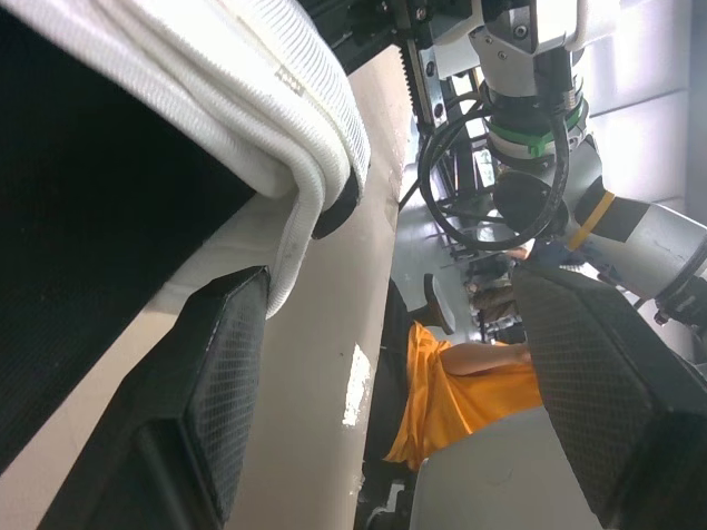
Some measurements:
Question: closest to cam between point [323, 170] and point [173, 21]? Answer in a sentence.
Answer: Of point [323, 170] and point [173, 21], nearest the camera position is point [173, 21].

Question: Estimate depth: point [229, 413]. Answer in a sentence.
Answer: From the viewpoint of this photo, point [229, 413] is 7.1 cm away.

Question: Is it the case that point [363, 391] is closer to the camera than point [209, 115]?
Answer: No

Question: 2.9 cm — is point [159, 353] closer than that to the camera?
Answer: No

